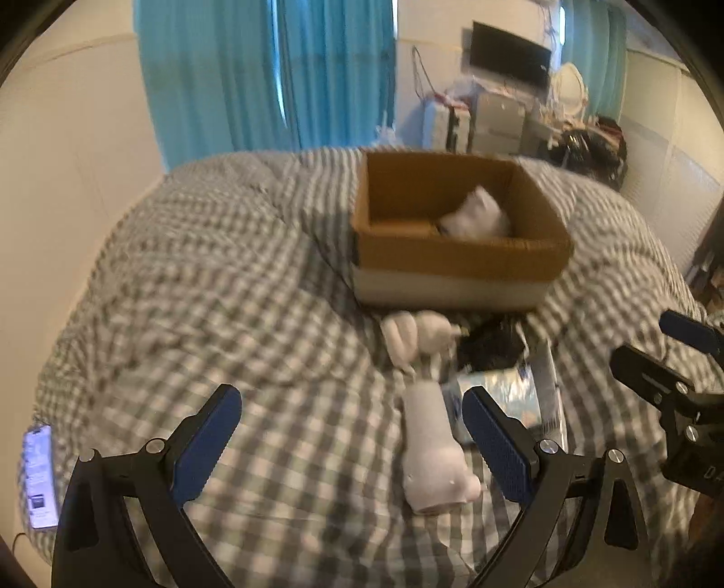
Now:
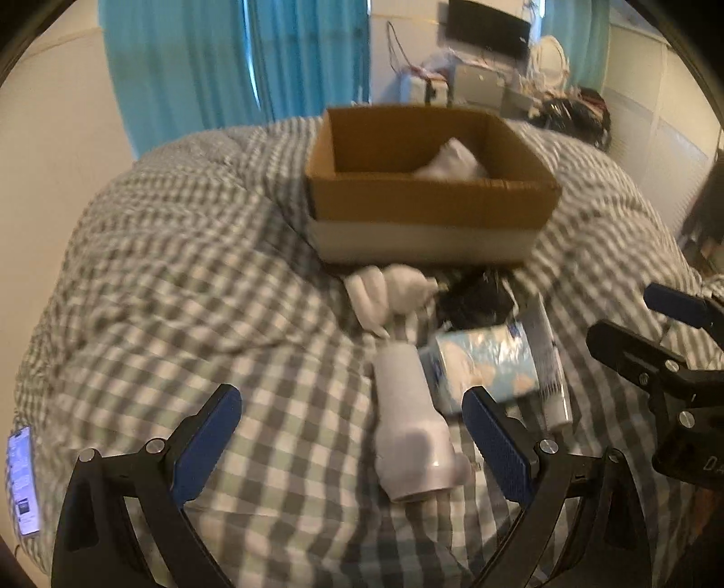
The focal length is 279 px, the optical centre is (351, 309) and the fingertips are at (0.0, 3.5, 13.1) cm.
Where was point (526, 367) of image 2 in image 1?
[532, 405]
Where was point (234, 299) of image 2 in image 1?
[284, 336]
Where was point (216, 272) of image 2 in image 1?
[265, 309]
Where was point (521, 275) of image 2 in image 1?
[533, 320]
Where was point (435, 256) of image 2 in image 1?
[460, 303]
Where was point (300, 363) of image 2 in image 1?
[344, 397]
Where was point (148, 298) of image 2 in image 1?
[203, 329]
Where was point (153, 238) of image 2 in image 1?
[200, 268]
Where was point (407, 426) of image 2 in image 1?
[429, 451]
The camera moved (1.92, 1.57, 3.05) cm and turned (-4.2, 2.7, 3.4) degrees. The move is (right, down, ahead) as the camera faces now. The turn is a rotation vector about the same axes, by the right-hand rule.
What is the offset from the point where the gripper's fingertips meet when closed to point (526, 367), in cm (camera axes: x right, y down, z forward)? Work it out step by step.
Match in image 1: (532, 405)
Lens distortion: too large to triangulate
Depth ≈ 16.3 cm
Right of the camera ≈ 12.2 cm
Down from the camera ≈ 4.0 cm
Offset = (right, down, depth) - fingertips = (12.2, 4.0, 16.3) - (0.0, 3.5, 13.1) = (12.2, 0.5, 3.2) cm
Would closing now pinch that exact spot? no
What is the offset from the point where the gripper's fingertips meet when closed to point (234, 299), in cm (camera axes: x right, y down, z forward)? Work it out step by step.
Match in image 1: (284, 336)
Lens distortion: too large to triangulate
Depth ≈ 18.2 cm
Right of the camera ≈ -8.1 cm
Down from the camera ≈ -0.7 cm
Offset = (right, down, depth) - fingertips = (-8.1, -0.7, 18.2) - (0.0, 3.5, 13.1) = (-8.1, -4.2, 5.1) cm
Would closing now pinch that exact spot? no
